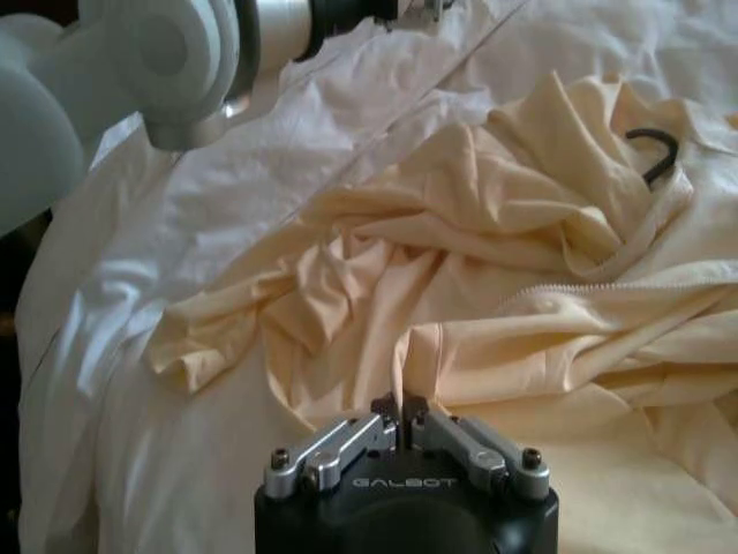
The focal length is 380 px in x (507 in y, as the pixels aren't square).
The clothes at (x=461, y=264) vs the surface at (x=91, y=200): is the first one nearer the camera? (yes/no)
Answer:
yes
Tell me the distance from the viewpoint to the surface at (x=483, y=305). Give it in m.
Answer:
0.374 m or so.
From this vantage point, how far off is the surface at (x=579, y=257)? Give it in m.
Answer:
Depth: 0.368 m.
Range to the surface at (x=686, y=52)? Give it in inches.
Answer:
About 20.5 in from the camera.
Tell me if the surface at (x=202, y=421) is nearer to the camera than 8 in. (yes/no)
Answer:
no
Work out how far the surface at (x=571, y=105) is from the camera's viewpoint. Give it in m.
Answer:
It's about 0.453 m away.
